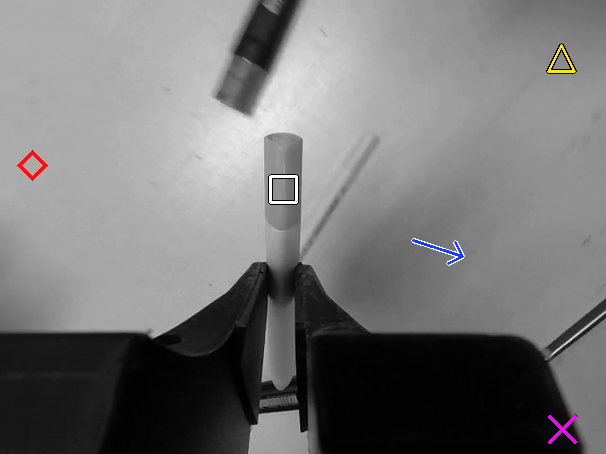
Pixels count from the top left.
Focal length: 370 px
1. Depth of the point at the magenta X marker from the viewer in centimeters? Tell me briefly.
Depth: 2.9 centimetres.
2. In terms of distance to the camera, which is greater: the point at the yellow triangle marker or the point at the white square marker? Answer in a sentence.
The point at the yellow triangle marker sits farther back.
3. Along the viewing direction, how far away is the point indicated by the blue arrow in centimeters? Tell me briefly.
27.5 centimetres, roughly.
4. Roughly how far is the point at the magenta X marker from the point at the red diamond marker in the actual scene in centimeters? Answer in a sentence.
I'd say 35.0 centimetres.
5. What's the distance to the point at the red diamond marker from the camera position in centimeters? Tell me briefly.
Looks like 28.7 centimetres.
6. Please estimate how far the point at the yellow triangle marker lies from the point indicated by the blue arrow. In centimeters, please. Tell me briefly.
14.8 centimetres
